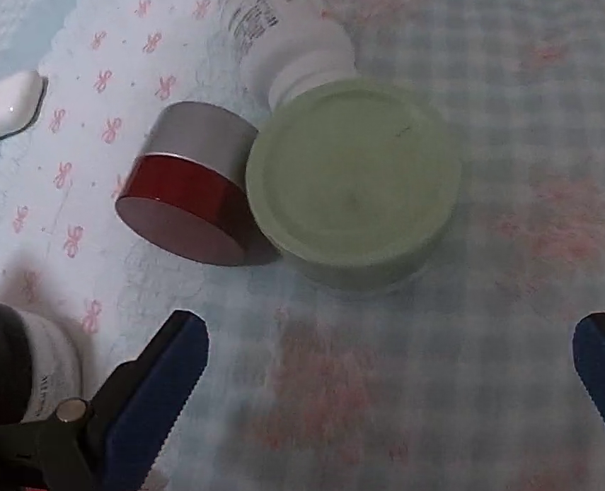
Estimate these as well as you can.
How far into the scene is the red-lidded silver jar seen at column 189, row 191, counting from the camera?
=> approx. 14.1 centimetres
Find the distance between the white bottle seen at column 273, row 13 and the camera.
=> approx. 16.1 centimetres
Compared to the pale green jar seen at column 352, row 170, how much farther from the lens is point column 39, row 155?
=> approx. 8.2 centimetres
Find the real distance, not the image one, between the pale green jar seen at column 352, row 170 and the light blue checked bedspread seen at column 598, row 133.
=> approx. 11.8 centimetres
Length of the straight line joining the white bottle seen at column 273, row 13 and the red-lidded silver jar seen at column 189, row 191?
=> approx. 8.3 centimetres
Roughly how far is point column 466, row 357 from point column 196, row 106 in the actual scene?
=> approx. 13.3 centimetres
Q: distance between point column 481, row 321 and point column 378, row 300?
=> approx. 3.8 centimetres
